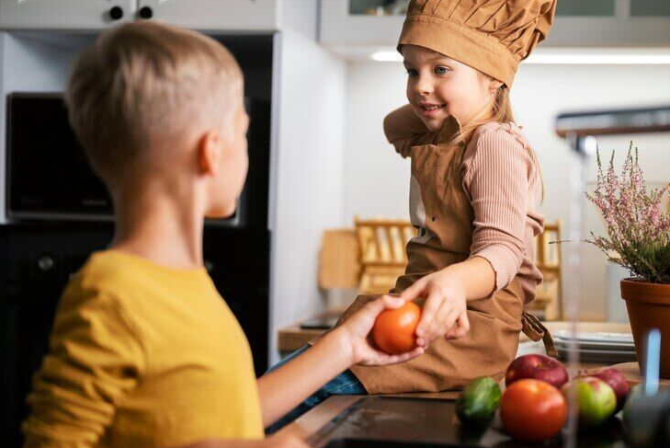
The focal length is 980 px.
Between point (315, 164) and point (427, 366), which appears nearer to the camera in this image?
point (427, 366)

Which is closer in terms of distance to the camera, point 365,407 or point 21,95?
point 365,407

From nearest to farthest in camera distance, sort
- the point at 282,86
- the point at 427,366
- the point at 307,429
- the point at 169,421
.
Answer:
the point at 169,421, the point at 307,429, the point at 427,366, the point at 282,86

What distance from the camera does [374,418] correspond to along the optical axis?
1.14m

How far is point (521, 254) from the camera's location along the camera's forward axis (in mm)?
1333

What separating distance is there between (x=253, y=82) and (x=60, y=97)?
613 mm

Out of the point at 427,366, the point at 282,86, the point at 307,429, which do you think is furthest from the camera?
the point at 282,86

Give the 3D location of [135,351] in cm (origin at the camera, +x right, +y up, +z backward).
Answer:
(-16, -10, -79)

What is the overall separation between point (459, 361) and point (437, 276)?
0.24 meters

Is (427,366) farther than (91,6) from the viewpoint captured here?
No

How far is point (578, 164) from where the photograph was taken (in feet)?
2.45

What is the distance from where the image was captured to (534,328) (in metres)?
1.53

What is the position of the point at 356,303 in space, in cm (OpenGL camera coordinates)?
(3, -12, -144)

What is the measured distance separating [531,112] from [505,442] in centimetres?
198

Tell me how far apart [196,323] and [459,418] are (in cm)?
37

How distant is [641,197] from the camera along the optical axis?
1.44m

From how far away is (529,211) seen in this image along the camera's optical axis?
146 cm

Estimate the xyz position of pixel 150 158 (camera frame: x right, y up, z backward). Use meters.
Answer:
(-0.16, 0.06, -0.87)

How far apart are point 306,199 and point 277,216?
0.27 metres

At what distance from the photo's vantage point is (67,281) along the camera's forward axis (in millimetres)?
2469

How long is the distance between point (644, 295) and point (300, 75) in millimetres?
1338

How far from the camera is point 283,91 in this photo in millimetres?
2383

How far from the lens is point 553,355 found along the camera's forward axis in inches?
60.4
